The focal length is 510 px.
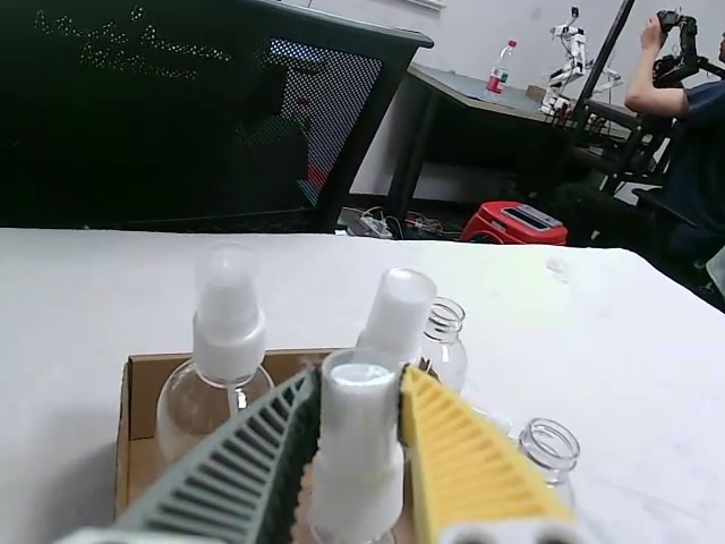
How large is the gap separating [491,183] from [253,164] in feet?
7.095

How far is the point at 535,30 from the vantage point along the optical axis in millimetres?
2369

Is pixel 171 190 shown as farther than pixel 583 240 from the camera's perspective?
No

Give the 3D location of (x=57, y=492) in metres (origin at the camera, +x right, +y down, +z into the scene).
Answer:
(-0.143, 0.102, 0.239)

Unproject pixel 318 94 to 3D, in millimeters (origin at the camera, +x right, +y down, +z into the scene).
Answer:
(-52, -206, 588)

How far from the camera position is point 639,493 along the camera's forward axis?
12.74 inches

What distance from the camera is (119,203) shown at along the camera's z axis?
0.594 meters

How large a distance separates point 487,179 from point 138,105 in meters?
2.271

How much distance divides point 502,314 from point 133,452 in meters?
0.333

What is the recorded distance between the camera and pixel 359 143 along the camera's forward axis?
0.671m

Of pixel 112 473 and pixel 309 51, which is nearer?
pixel 112 473

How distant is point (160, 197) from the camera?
0.609 metres

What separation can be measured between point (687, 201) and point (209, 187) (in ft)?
4.704

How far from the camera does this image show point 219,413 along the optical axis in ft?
0.559

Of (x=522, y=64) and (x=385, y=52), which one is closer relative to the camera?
(x=385, y=52)

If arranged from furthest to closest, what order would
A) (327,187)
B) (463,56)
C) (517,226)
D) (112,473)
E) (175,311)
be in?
(463,56) → (517,226) → (327,187) → (175,311) → (112,473)

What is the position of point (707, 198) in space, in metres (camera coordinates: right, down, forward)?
(0.975, -0.213, 1.454)

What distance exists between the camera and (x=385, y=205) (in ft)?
8.136

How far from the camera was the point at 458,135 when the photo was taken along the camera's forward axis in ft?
7.714

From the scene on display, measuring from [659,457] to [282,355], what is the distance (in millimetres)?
279

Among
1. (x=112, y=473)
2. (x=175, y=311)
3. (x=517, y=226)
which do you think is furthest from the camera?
(x=517, y=226)

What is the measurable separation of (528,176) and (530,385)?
2.133 metres

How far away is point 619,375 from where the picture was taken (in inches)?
17.07
